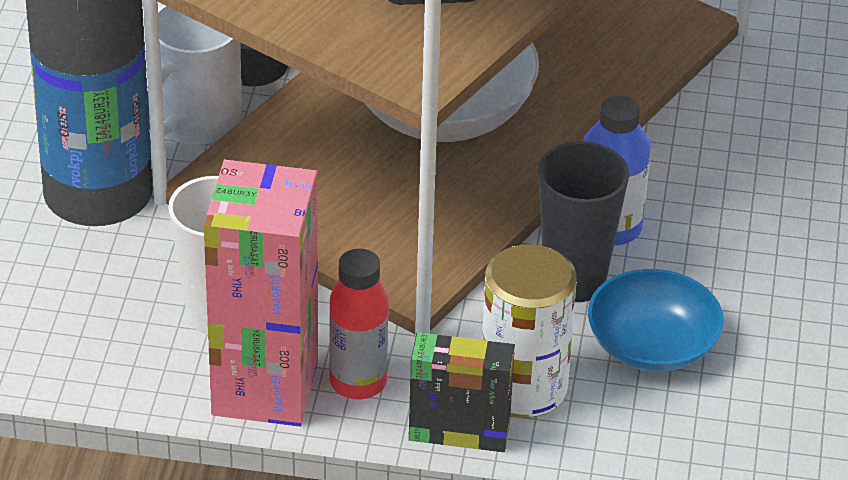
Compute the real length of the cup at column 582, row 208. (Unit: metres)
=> 0.13 meters
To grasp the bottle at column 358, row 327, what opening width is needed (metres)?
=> 0.04 meters
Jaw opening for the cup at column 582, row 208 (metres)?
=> 0.06 meters
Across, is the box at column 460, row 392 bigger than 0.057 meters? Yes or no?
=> yes
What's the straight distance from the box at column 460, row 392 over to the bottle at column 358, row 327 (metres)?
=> 0.09 meters
